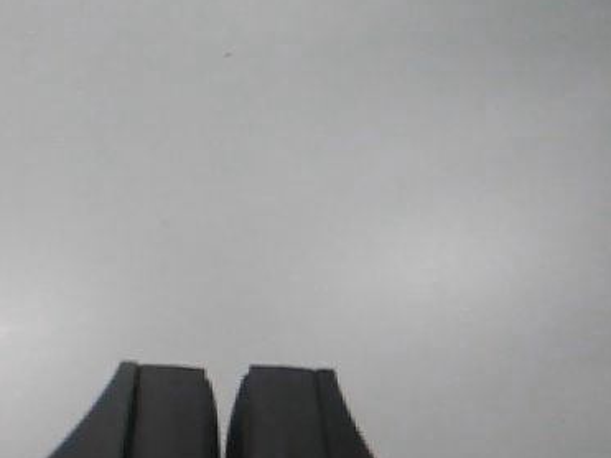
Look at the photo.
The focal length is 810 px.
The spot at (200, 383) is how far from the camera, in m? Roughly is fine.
0.11 metres from the camera.
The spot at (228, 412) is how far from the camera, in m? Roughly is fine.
1.02 metres from the camera.
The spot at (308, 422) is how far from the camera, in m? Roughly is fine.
0.10 metres from the camera.
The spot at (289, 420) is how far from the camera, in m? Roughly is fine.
0.10 metres from the camera.
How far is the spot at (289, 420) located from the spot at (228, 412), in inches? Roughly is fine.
About 38 inches, straight-line.
